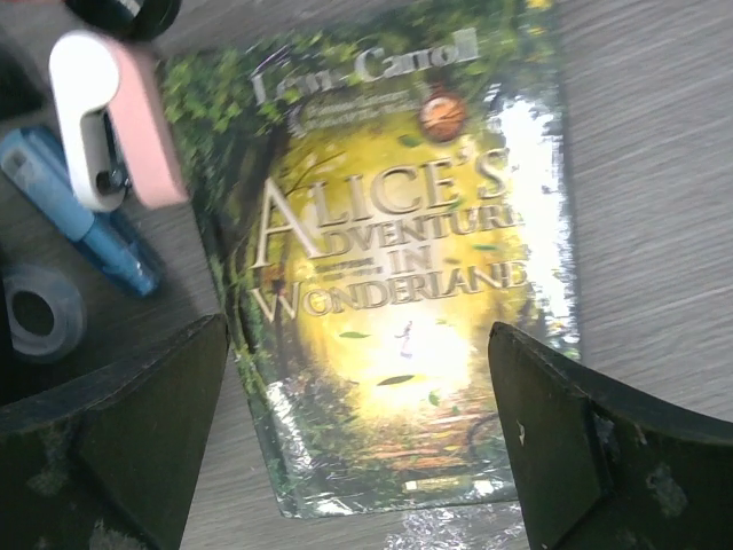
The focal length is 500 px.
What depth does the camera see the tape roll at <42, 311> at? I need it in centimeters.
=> 23.4 cm
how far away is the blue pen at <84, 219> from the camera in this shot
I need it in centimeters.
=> 21.0 cm
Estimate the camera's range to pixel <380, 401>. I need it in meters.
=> 0.221 m
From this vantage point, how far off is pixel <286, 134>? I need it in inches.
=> 7.5 in
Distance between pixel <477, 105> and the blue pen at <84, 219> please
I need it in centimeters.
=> 16.8 cm
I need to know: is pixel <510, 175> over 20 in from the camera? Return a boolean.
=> false
